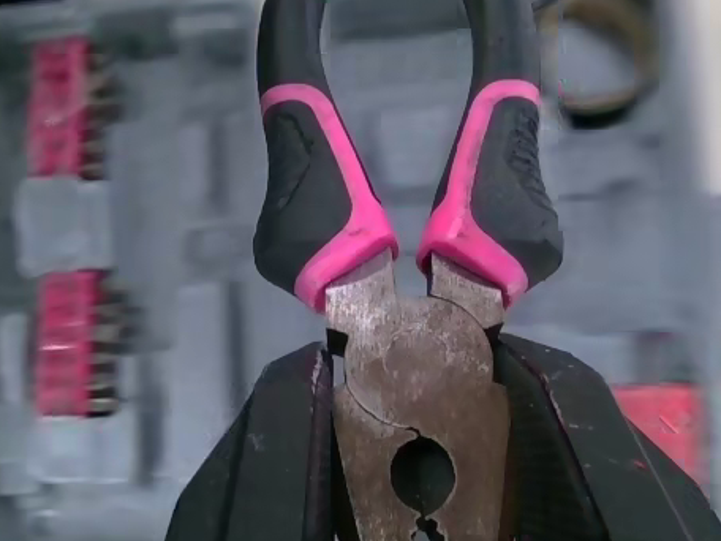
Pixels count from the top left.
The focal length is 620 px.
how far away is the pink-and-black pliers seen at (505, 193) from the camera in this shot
Estimated at 10 centimetres.

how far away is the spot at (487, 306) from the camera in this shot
Estimated at 9 centimetres.

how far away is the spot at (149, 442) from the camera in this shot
Estimated at 19 centimetres.

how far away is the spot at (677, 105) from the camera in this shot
Estimated at 19 centimetres.

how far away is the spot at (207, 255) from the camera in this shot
Estimated at 21 centimetres.

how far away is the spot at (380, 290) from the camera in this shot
Estimated at 9 centimetres.

